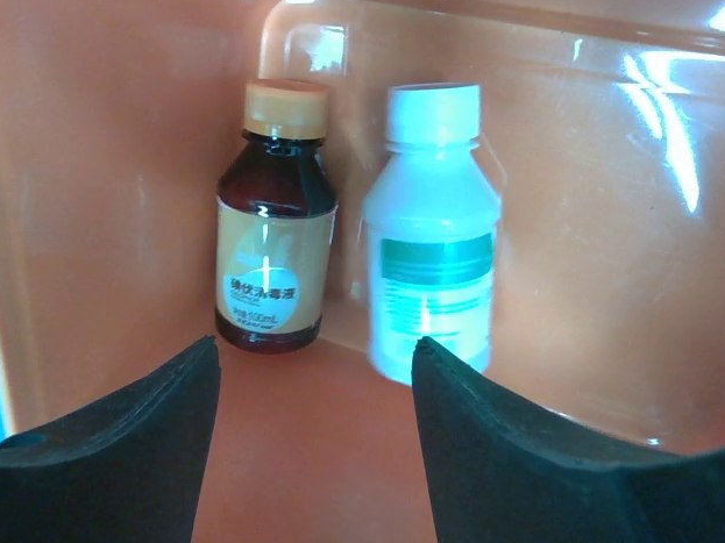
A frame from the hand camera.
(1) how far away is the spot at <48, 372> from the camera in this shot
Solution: Approximately 0.132 m
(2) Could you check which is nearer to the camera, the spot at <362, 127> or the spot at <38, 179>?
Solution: The spot at <38, 179>
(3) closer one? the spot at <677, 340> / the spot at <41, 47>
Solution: The spot at <41, 47>
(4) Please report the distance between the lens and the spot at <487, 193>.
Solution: Approximately 0.163 m
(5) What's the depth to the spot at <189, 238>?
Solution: Approximately 0.178 m
